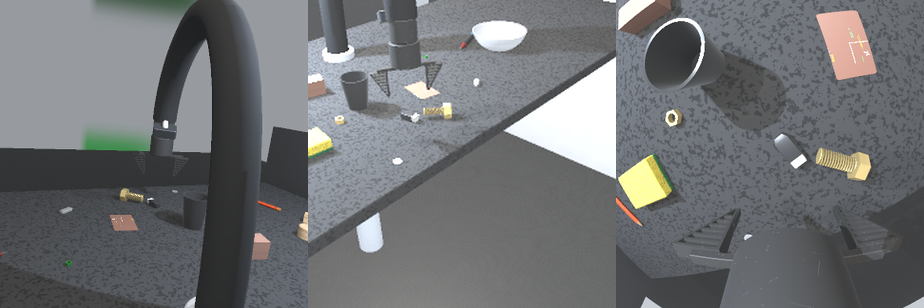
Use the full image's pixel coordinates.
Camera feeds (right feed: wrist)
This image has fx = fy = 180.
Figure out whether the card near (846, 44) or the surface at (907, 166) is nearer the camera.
card near (846, 44)
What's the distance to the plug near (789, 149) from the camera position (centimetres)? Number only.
19.6
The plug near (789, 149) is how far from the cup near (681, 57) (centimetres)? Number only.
16.3
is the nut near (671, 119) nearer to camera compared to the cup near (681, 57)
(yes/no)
no
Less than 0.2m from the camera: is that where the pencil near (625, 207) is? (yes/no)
no
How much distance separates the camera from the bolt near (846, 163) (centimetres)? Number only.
18.7
